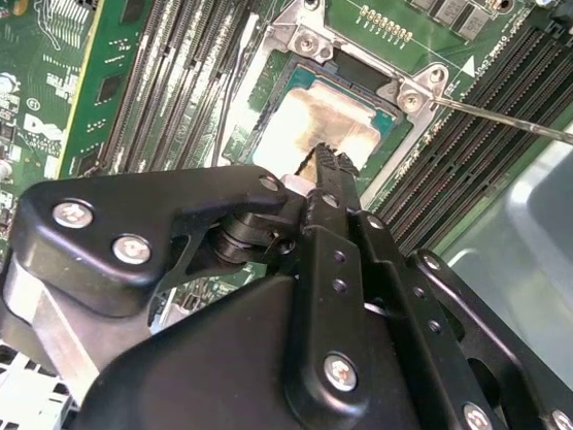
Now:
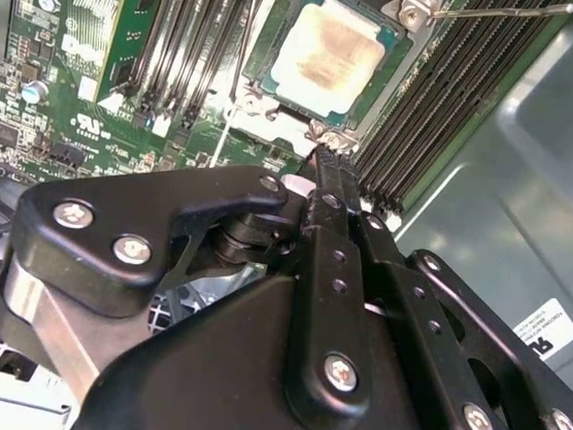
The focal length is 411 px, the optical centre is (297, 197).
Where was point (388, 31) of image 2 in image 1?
[384, 115]
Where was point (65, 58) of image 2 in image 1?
[28, 137]
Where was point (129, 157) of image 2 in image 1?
hidden
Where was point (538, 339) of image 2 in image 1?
out of view
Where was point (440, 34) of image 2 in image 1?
[444, 116]
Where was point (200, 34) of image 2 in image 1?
[173, 117]
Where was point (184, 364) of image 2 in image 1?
on the gripper
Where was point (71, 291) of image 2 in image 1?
on the gripper
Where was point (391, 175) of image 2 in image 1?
hidden
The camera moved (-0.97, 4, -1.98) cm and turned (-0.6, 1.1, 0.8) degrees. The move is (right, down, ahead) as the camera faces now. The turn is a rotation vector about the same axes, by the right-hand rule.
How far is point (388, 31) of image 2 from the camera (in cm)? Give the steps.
In image 1: (384, 115)
Lens distortion: small
Without the rotation = (384, 115) rotated by (0.6, -1.1, -0.8) degrees = (375, 110)
Disparity in y = 110 - 31 = 79 px
Pixels from centre = 110 - 197 = -87 px
Depth = (focal length * move down - pixels from centre * move ahead) / disparity = (411 * 4 - (-87) * (-1.98)) / 79 = (1644 - 172.26) / 79 = 1471.74 / 79 = 18.6 cm
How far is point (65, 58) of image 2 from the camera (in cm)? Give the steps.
In image 1: (28, 137)
Lens distortion: small
Without the rotation = (28, 137) rotated by (0.6, -1.1, -0.8) degrees = (15, 136)
Disparity in y = 136 - 58 = 78 px
Pixels from centre = 136 - 197 = -61 px
Depth = (focal length * move down - pixels from centre * move ahead) / disparity = (411 * 4 - (-61) * (-1.98)) / 78 = (1644 - 120.78) / 78 = 1523.22 / 78 = 19.5 cm
